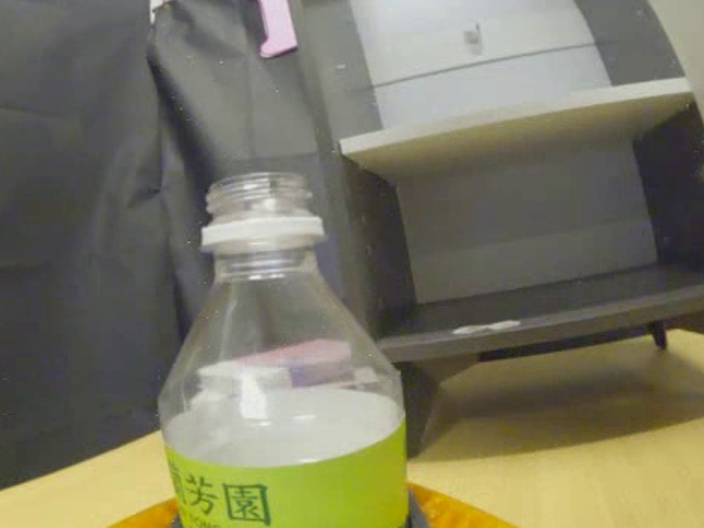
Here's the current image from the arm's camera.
### Give me the range from the camera to pixel (244, 56). I need it in cm.
122.4 centimetres

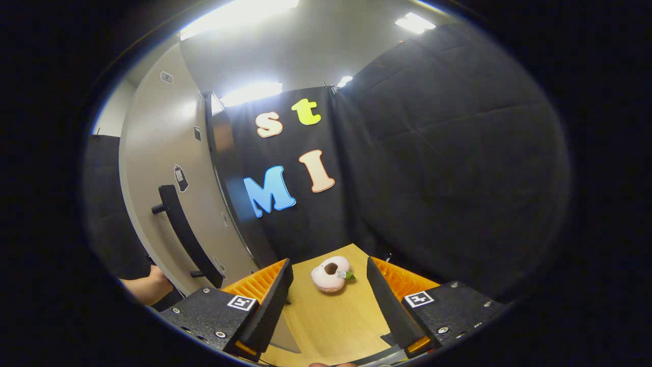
### Give me the range from the camera to pixel (282, 118). I need it in cm.
115.1 centimetres

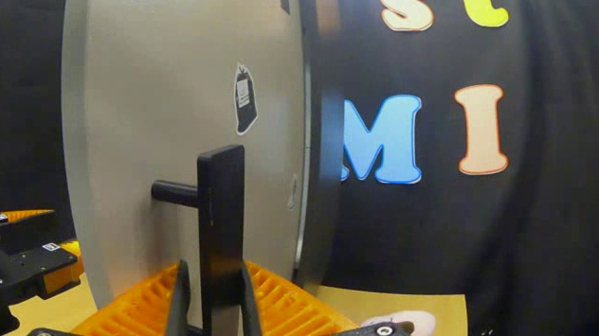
### Give me the range from the camera to pixel (351, 157). I need it in cm.
94.1 centimetres

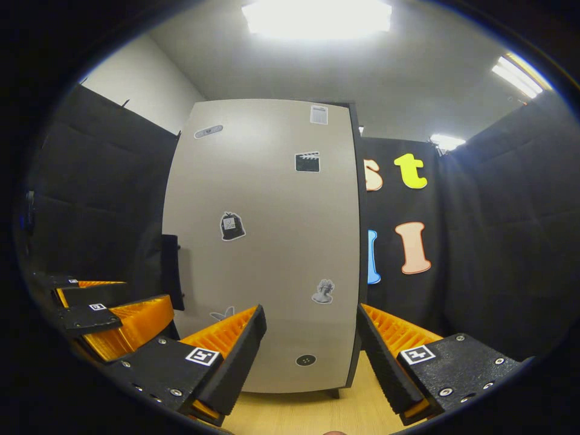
### Give me the range from the camera to pixel (267, 295). I need it in cm.
28.8 centimetres

